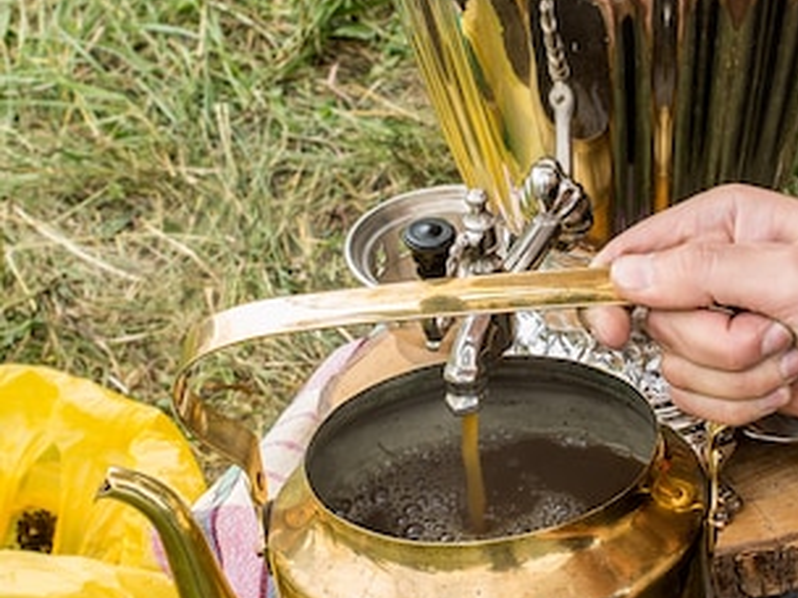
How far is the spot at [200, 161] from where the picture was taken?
around 254 centimeters
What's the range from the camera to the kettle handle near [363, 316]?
around 131 centimeters
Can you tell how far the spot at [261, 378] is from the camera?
around 228 centimeters
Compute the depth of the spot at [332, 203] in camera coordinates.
around 248 centimeters
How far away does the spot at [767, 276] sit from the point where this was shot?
around 144 centimeters
